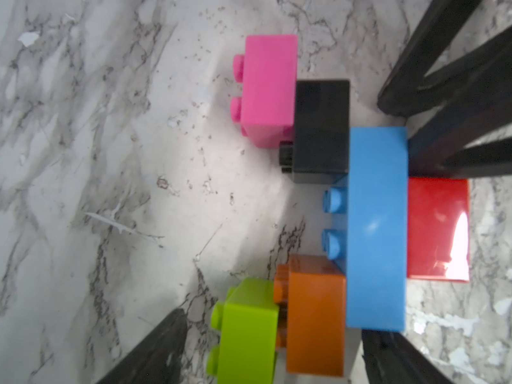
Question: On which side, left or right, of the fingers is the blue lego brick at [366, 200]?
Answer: right

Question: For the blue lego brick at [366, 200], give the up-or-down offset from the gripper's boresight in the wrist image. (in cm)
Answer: 5.4 cm up

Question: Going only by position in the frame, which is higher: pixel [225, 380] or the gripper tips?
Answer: the gripper tips

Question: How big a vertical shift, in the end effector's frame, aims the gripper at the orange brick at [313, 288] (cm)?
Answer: 3.0 cm up

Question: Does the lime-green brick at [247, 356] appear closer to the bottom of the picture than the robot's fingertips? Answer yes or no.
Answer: yes

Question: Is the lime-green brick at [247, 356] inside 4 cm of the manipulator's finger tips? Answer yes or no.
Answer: yes

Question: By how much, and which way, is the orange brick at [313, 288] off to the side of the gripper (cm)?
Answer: 1.3 cm to the right

